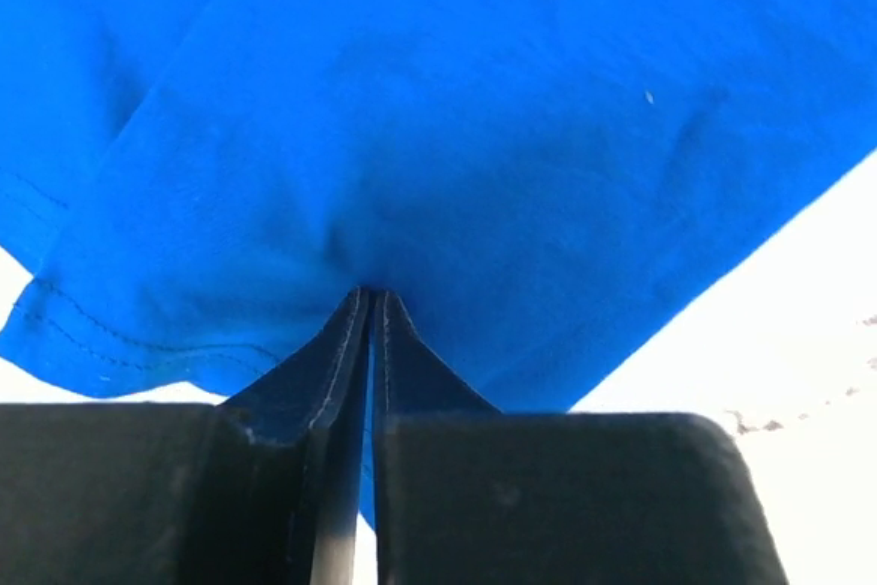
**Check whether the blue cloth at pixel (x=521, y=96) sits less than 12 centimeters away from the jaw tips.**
Yes.

